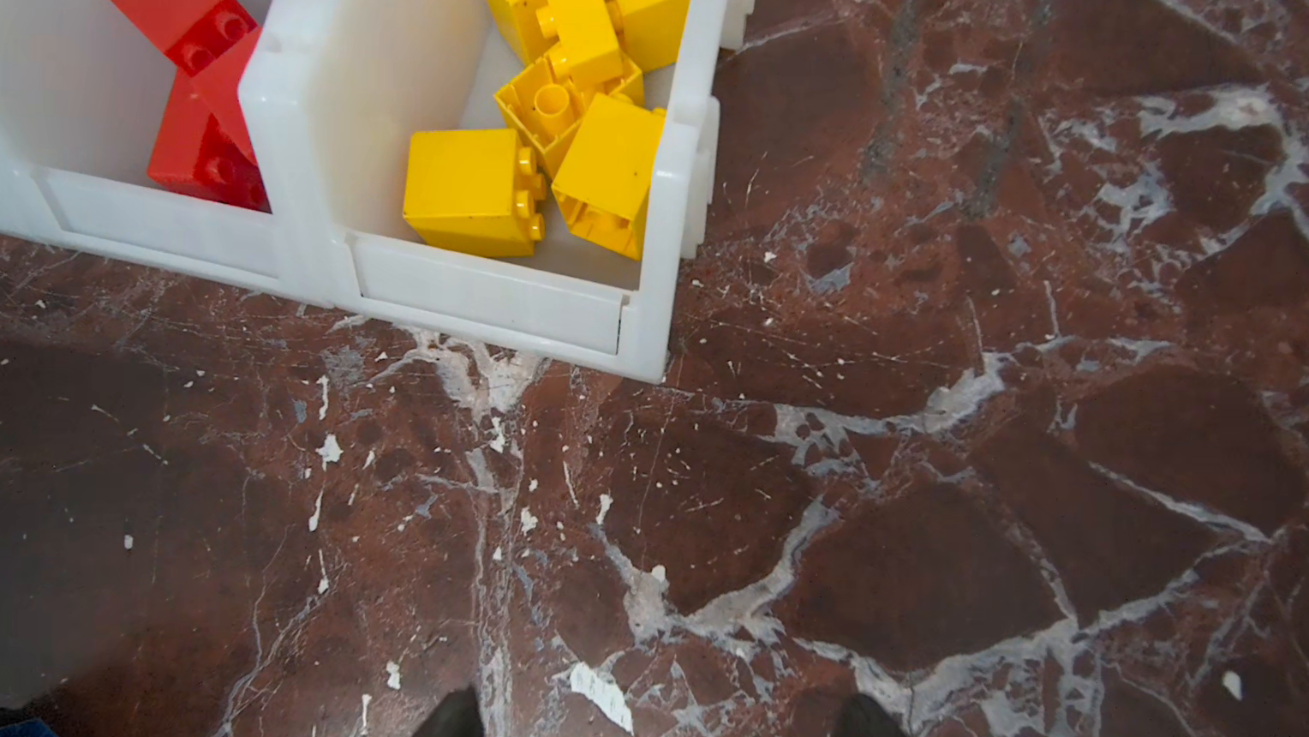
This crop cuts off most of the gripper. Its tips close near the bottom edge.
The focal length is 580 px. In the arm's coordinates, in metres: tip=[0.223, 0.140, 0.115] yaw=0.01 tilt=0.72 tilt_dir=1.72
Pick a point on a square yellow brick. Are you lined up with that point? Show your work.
Square yellow brick: at (475, 189)
Going straight down, the gripper lands at: (681, 624)
Error right in the picture ~ -0.068 m
Error up in the picture ~ 0.138 m
Picture right, in the arm's axes = (cos(yaw), sin(yaw)) = (cos(0.01), sin(0.01)) = (1.000, 0.010)
Picture up, in the arm's axes = (-sin(yaw), cos(yaw)) = (-0.010, 1.000)
Move = error right * picture right + error up * picture up = -0.068 * (1.000, 0.010) + 0.138 * (-0.010, 1.000) = (-0.069, 0.137) m
Goal = tip + move = (0.223, 0.140) + (-0.069, 0.137) = (0.154, 0.277) m
Length of the move = sqrt((-0.069)**2 + 0.137**2) = 0.153 m
Lined up (within 0.02 m)? 0.153 >= 0.02, so no
